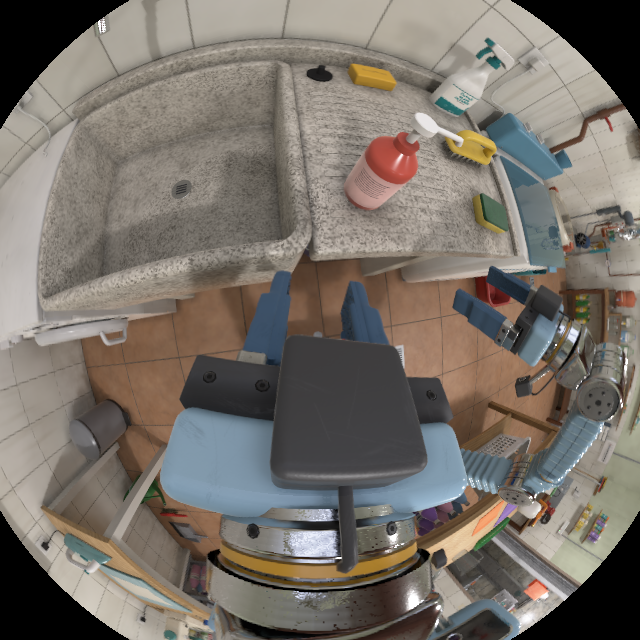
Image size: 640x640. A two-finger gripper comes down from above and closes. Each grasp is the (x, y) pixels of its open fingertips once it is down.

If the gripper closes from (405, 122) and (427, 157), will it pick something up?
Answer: Yes

